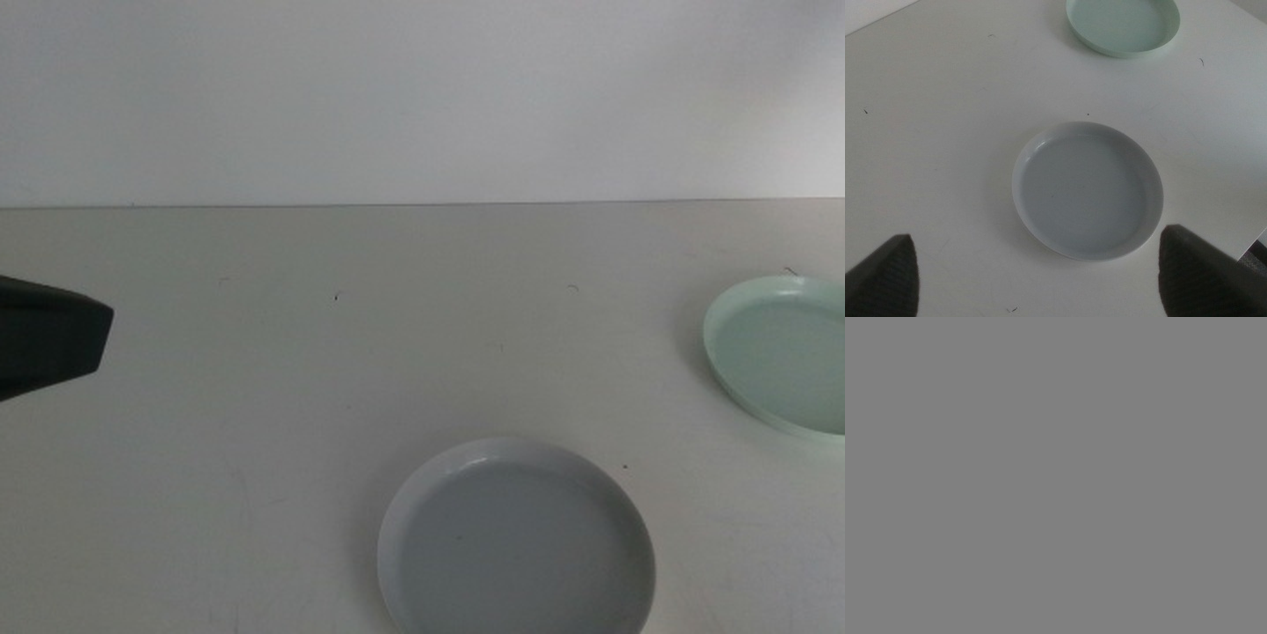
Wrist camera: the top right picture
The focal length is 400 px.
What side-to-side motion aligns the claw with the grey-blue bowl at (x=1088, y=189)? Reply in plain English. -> My estimate is 74 millimetres right.
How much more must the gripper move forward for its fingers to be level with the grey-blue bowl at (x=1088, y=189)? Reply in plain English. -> It's 357 millimetres.
